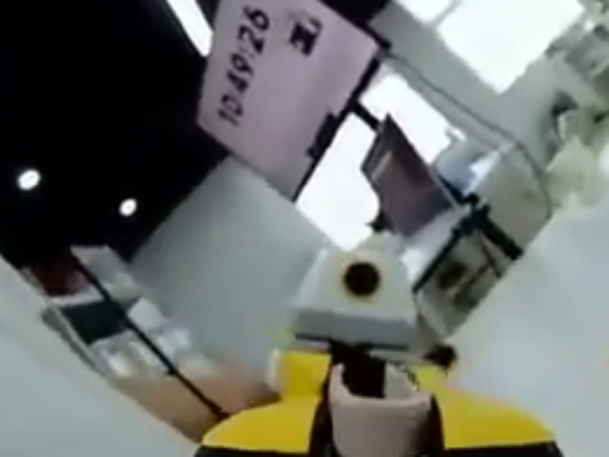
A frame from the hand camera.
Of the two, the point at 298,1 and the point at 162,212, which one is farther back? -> The point at 162,212.
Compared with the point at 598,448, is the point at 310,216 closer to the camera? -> No.
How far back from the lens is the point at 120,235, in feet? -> 15.9 ft.
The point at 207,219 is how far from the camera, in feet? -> 15.3 ft.
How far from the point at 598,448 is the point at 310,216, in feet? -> 13.7 ft.
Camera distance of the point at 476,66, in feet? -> 15.1 ft.
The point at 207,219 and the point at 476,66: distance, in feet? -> 10.1 ft.
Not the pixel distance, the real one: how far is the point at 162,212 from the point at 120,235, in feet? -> 1.7 ft.
